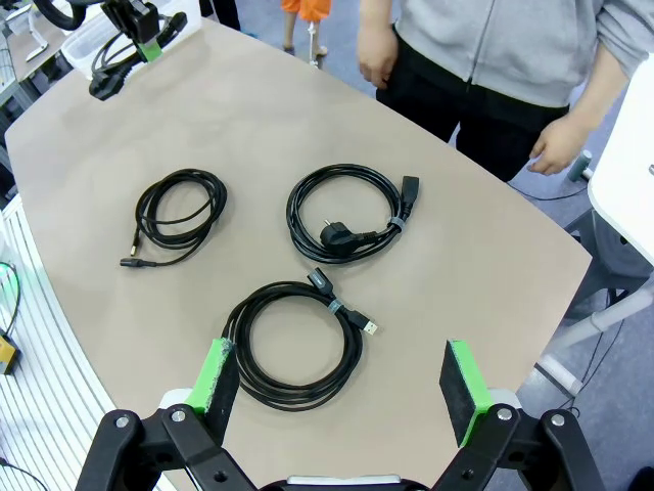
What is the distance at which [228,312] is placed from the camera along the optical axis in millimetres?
446

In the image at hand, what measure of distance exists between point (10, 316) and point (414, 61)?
1.02m

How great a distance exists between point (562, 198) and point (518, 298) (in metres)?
1.37

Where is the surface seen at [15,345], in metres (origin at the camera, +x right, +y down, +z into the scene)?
(-0.691, 0.203, 0.593)

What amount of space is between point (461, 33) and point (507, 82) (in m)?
0.12

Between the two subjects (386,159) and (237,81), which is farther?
(237,81)

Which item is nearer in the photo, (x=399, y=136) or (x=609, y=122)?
(x=399, y=136)

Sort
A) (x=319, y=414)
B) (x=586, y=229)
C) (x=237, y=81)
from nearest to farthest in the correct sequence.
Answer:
(x=319, y=414)
(x=237, y=81)
(x=586, y=229)

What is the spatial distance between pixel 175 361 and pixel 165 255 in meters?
0.15

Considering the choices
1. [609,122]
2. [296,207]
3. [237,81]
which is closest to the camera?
[296,207]

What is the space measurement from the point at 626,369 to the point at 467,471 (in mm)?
1633

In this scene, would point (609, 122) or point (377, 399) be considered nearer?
point (377, 399)

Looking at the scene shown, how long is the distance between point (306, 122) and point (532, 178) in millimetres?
1382

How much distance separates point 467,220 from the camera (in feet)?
1.56

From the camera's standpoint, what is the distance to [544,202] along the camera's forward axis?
4.812 ft

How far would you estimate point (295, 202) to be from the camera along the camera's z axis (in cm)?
49.2

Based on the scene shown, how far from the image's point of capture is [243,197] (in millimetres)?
517

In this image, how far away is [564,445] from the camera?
0.07 metres

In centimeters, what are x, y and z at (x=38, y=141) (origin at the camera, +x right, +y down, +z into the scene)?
(-66.9, -25.8, 64.1)

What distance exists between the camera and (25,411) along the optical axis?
53.0 centimetres

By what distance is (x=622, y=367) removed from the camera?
43.71 inches

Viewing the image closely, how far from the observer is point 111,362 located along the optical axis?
0.42m

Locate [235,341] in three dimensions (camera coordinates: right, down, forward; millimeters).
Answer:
(-108, 103, 418)
